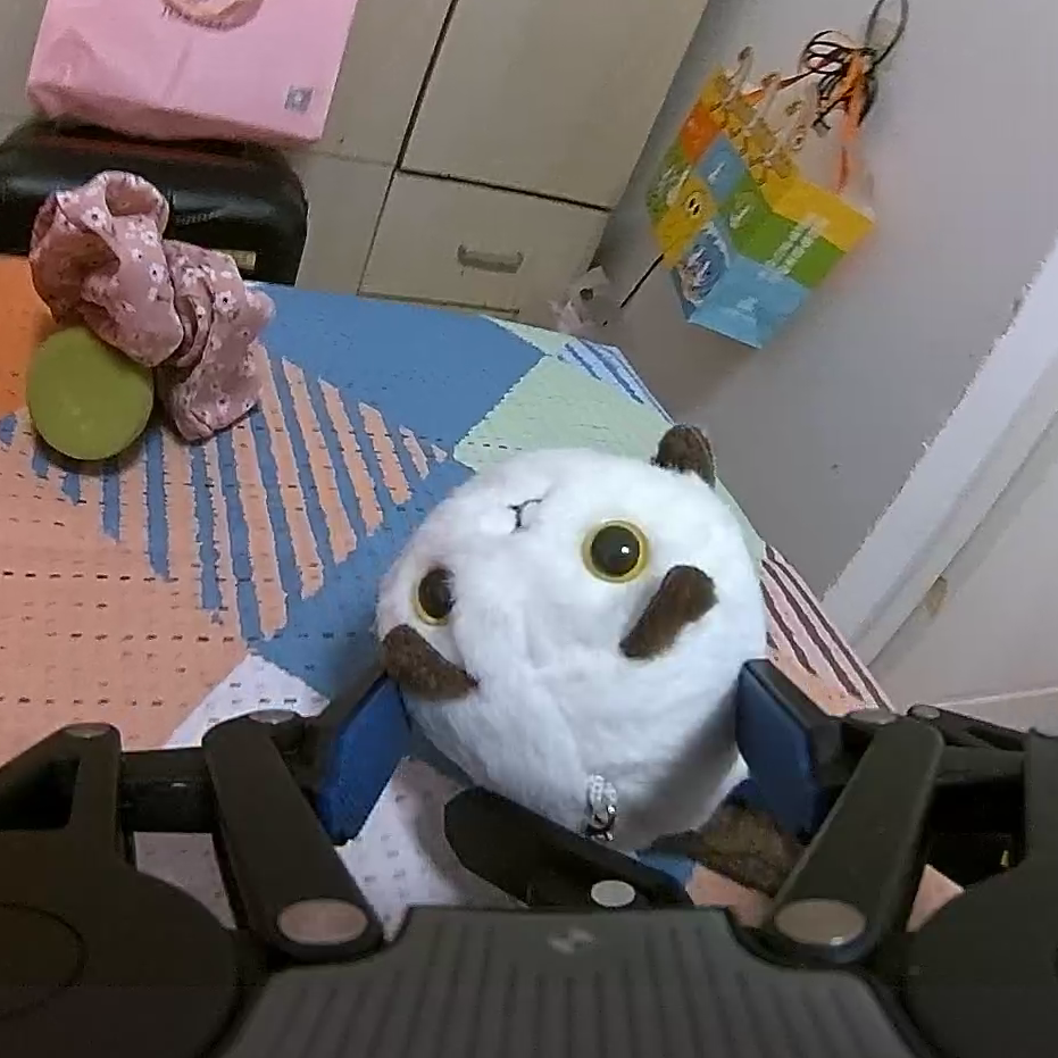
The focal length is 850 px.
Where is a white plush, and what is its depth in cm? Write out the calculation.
Pixel: (558, 708)
Edges: (377, 612), (739, 671)
Apparent span = √((739 - 377)² + (671 - 612)²) = 367 px
Physical span ≈ 6.2 cm
Distance = focal length × physical span / apparent span = 850 × 6.2 / 367 = 14.4 cm
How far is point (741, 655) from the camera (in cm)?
14.3
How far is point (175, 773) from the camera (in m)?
0.09
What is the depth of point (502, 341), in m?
0.40
